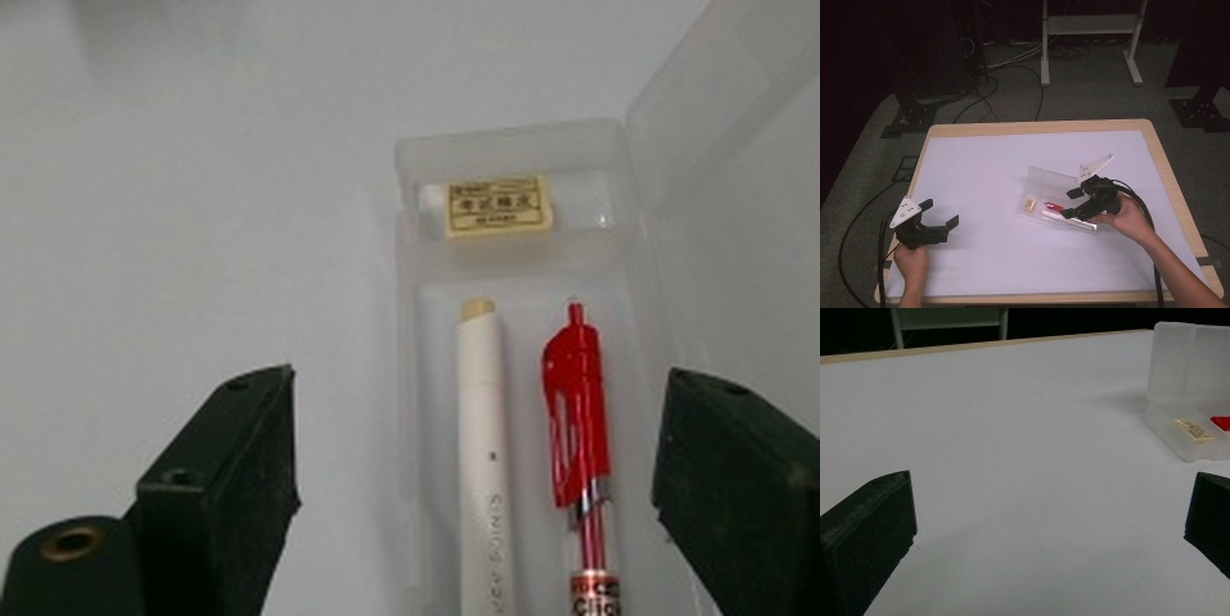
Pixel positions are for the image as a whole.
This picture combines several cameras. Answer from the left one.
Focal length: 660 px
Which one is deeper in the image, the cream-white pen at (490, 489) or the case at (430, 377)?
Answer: the case
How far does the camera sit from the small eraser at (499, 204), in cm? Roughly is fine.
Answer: 20 centimetres
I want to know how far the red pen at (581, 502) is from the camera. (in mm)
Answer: 163 millimetres
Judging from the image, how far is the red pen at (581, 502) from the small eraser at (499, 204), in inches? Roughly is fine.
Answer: 4 inches
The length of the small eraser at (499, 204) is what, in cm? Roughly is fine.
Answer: 3 centimetres
